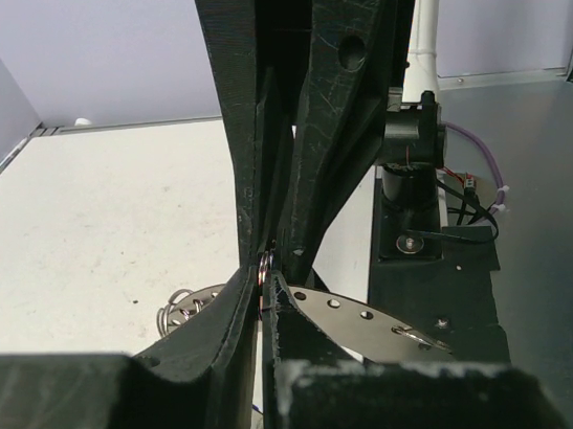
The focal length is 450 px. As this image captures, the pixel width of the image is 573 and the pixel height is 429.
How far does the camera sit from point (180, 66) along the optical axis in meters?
0.841

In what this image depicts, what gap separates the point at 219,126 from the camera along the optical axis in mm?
809

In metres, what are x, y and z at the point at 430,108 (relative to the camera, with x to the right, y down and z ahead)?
(0.139, -0.103, 0.446)

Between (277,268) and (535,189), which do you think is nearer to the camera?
(277,268)

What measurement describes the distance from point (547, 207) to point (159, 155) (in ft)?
1.927

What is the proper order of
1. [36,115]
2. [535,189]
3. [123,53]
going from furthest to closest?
[36,115], [123,53], [535,189]

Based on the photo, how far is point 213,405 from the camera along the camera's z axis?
0.192 feet

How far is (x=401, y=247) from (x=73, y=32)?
0.716 m

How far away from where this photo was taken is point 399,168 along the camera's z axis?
1.640 ft

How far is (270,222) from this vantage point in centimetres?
15.5

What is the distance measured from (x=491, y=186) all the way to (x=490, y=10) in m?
0.303

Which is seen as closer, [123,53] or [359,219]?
[359,219]

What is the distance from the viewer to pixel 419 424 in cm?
3.0

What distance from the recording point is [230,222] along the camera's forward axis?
0.622m

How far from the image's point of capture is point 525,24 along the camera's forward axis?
2.283 feet

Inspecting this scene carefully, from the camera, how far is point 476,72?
76.1 centimetres

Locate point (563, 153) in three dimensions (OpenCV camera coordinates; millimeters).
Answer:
(356, -79, 589)

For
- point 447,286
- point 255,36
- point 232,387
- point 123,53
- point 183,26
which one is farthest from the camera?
point 123,53

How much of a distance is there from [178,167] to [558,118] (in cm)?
57.0

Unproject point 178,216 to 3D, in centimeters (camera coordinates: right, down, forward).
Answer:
(-15.6, 0.2, 65.4)

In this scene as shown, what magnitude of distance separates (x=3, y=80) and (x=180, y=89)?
0.374 meters

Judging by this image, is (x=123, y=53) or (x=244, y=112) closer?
(x=244, y=112)

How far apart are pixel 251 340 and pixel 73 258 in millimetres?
598
